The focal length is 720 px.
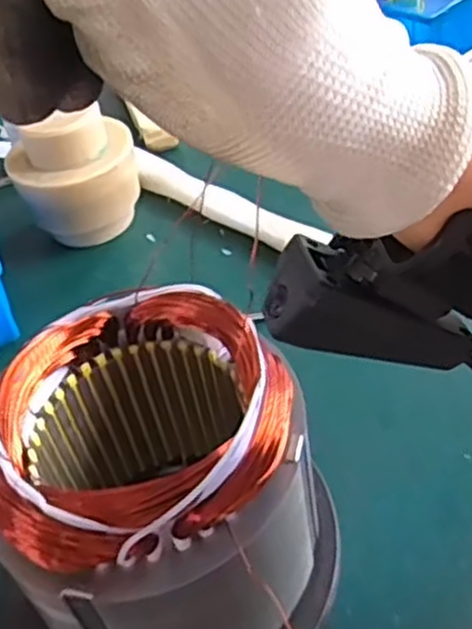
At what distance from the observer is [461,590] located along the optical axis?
1.433 ft

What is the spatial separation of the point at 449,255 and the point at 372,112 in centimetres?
5.6

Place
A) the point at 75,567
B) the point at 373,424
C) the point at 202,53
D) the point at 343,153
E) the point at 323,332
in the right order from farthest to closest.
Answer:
the point at 373,424 > the point at 75,567 > the point at 323,332 > the point at 343,153 > the point at 202,53

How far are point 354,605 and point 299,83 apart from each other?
377 millimetres

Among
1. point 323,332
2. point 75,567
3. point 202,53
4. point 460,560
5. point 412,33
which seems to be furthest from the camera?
point 412,33

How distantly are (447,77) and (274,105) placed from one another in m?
0.050

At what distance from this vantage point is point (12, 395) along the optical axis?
0.348 meters

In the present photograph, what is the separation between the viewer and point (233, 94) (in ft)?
0.433

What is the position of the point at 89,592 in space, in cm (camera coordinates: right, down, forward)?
(-5.9, 11.3, 32.1)

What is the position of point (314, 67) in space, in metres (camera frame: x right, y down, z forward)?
(0.015, -0.048, 0.134)

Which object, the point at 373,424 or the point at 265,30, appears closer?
the point at 265,30

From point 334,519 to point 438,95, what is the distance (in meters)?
0.361

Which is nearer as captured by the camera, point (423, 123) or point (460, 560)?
point (423, 123)

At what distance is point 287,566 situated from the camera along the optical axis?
1.345 ft

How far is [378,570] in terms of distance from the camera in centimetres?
45.2

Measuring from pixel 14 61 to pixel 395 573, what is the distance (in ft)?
1.304

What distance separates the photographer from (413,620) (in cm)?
43.0

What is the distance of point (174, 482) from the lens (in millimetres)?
323

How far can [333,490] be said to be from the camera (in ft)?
1.578

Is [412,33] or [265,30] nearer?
[265,30]

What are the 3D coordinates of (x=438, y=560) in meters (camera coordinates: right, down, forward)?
(0.125, 0.149, 0.452)

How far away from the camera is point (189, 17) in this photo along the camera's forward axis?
0.120m

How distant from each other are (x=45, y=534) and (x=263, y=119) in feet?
0.775
